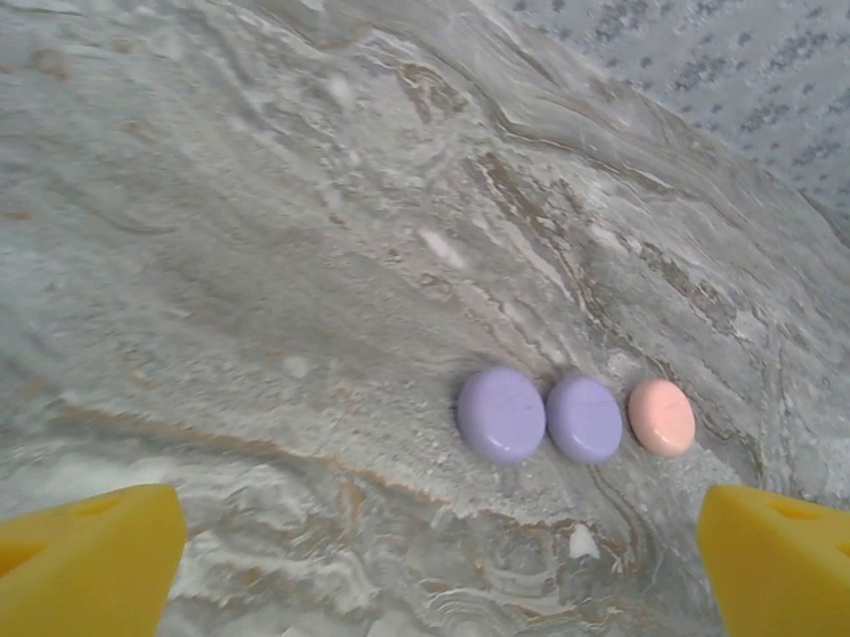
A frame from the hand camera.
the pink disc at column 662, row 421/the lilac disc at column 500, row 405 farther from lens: the pink disc
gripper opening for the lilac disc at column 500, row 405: 48 mm
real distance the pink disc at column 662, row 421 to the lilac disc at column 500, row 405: 126 mm
